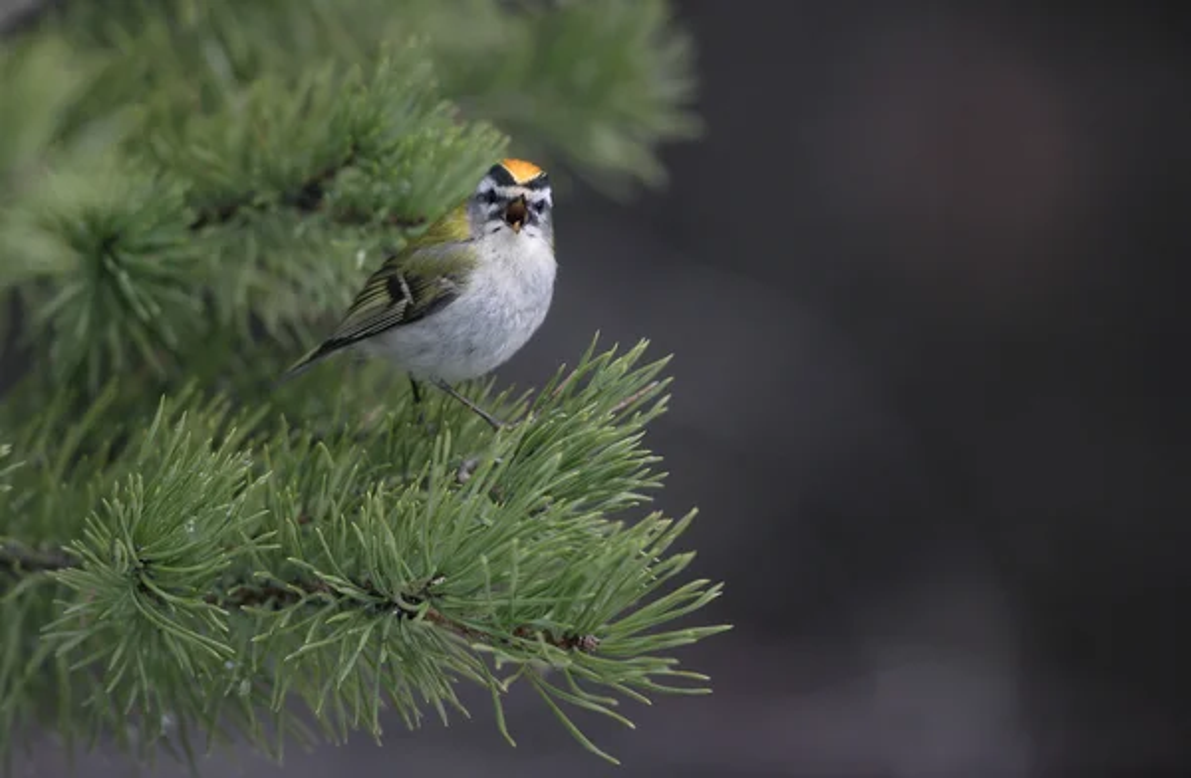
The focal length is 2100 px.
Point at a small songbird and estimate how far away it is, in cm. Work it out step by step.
Pixel: (459, 288)
Edges: (286, 378), (550, 199)
Size in pixels = sqrt((550 - 286)**2 + (378 - 199)**2) = 319 px
Real size ~ 7.6 cm
Distance from the camera = focal length * real size / size in pixels = 2100 * 7.6 / 319 = 50.0 cm
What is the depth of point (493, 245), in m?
0.517
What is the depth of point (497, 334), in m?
0.496
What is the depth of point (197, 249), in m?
0.434
